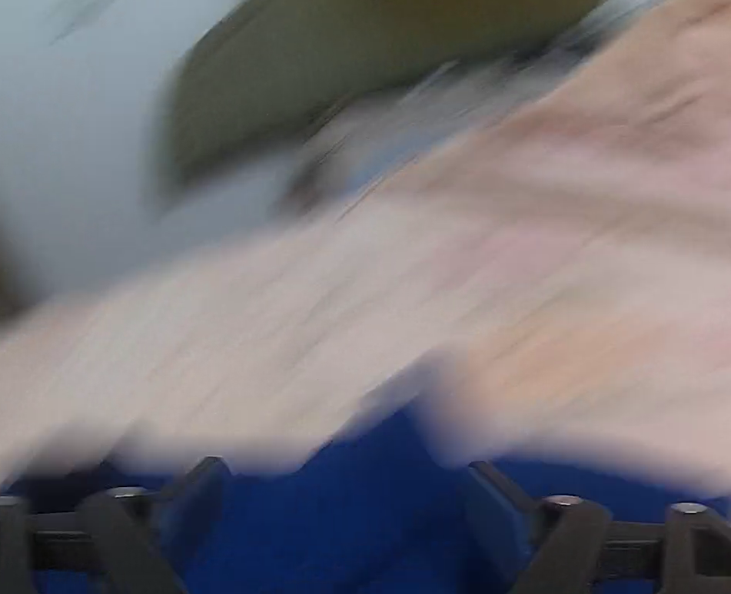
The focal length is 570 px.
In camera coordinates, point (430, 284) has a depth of 413 millimetres.
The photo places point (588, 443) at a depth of 236 millimetres.
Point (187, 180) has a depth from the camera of 1369 millimetres.
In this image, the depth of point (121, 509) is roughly 85 millimetres.
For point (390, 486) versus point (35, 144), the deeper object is point (35, 144).
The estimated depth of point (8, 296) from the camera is 1164 millimetres.
